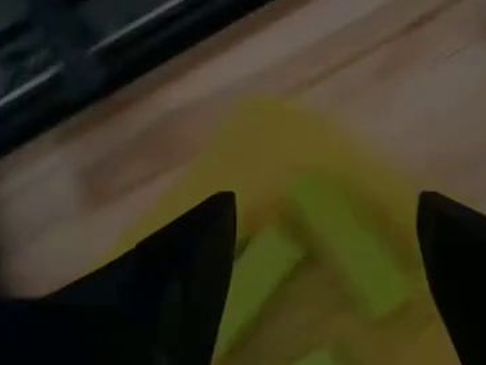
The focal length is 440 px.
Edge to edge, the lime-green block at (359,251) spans 0.02 meters.
